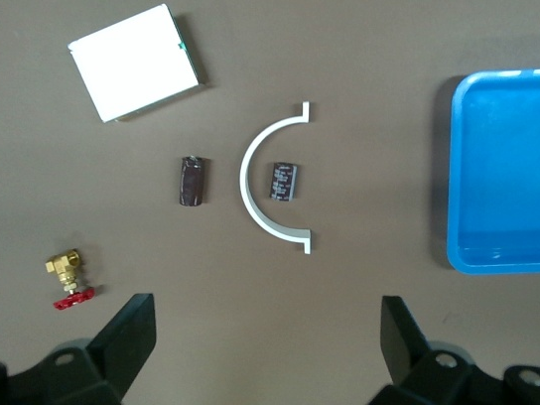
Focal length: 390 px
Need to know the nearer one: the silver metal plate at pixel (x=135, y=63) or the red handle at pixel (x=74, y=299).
It looks like the silver metal plate is nearer.
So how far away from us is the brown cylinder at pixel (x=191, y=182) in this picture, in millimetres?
Estimated at 497 millimetres.
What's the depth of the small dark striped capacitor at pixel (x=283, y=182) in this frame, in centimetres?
Depth: 49.2 centimetres.
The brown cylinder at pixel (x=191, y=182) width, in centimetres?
3.0 centimetres or so.
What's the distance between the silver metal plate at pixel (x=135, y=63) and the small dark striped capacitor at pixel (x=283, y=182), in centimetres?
Looks like 22.9 centimetres.
